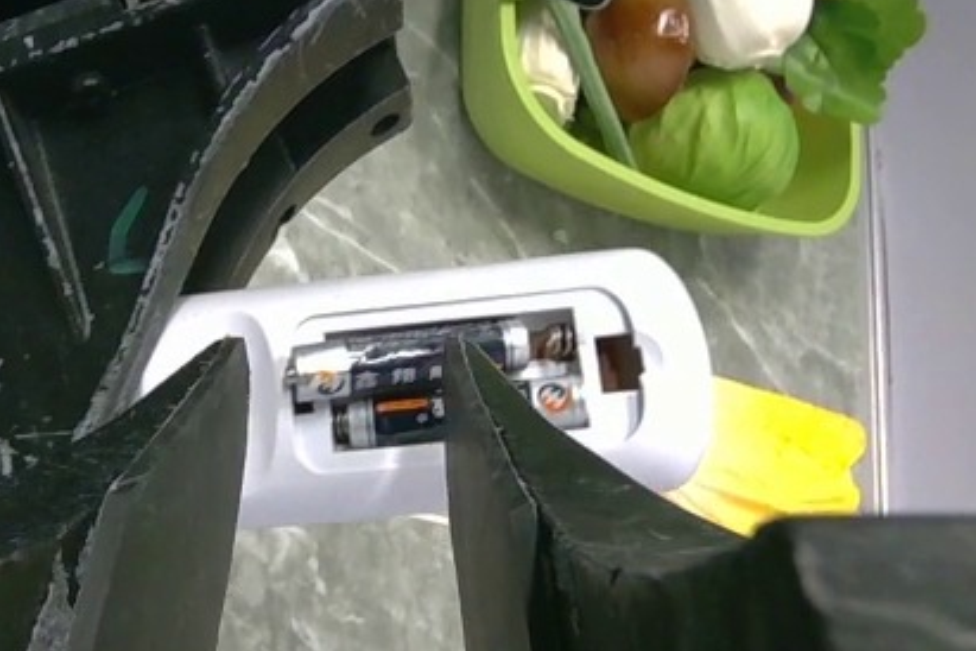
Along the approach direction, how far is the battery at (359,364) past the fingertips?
Approximately 0.01 m
